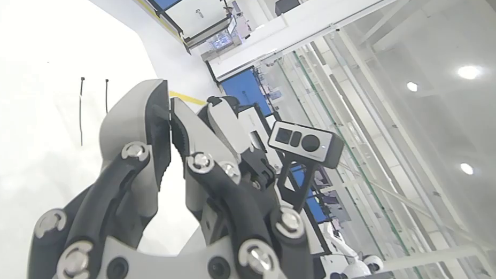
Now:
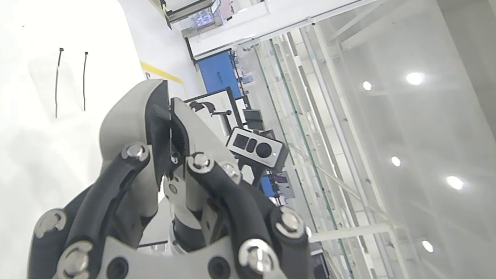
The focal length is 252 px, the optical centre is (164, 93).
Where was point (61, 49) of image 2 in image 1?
[83, 78]
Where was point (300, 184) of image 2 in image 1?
[354, 204]
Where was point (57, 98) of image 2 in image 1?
[84, 126]
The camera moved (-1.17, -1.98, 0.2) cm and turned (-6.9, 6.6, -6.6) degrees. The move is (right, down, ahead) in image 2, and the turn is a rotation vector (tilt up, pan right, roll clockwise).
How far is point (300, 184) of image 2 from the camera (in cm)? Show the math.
In image 1: (354, 204)
Lens distortion: too large to triangulate
Depth by eye ≈ 454.6 cm
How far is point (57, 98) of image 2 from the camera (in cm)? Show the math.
In image 1: (84, 126)
Lens distortion: small
Without the rotation = (84, 126) rotated by (6.9, -6.6, 6.6) degrees = (50, 85)
Shift in y = 85 - 98 = -13 px
Pixels from centre = 85 - 93 = -8 px
Depth = (focal length · move down - pixels from centre · move ahead) / shift = (252 · (-1.98) - (-8) · 0.2) / (-13) = (-498.96 - (-1.6)) / (-13) = -497.36 / (-13) = 38.3 cm
